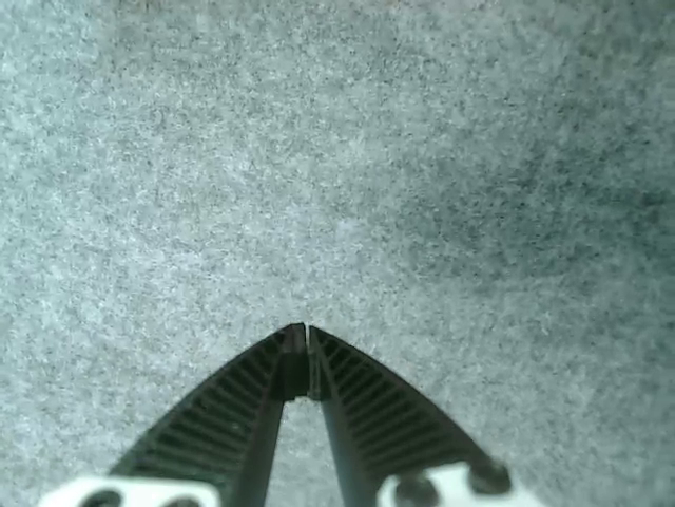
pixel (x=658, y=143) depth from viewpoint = 17 centimetres
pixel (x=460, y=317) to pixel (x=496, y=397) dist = 4 centimetres
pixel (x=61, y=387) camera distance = 22 centimetres
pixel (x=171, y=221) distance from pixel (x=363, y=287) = 9 centimetres
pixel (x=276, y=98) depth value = 19 centimetres
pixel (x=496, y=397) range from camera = 19 centimetres
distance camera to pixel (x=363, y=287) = 19 centimetres
